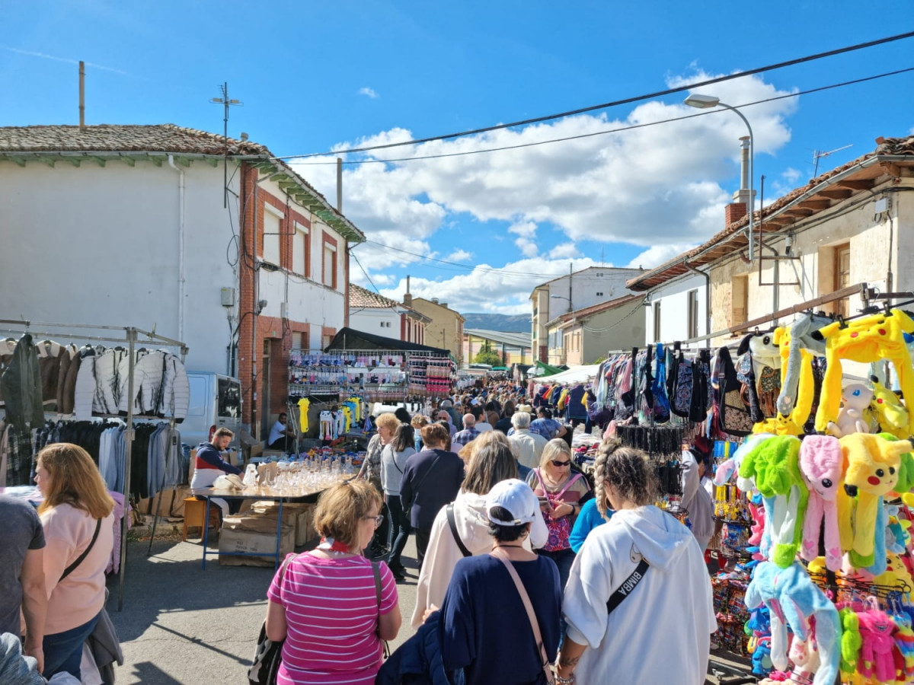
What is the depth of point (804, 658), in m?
3.717
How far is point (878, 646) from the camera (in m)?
3.568
